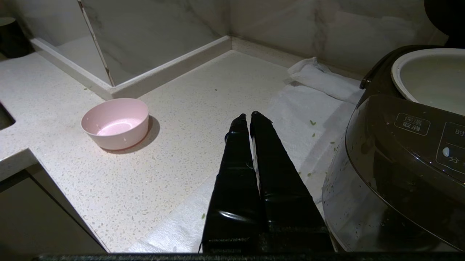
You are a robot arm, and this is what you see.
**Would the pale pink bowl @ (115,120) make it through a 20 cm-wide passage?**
yes

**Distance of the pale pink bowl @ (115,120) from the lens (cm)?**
Estimated at 48.5 cm.

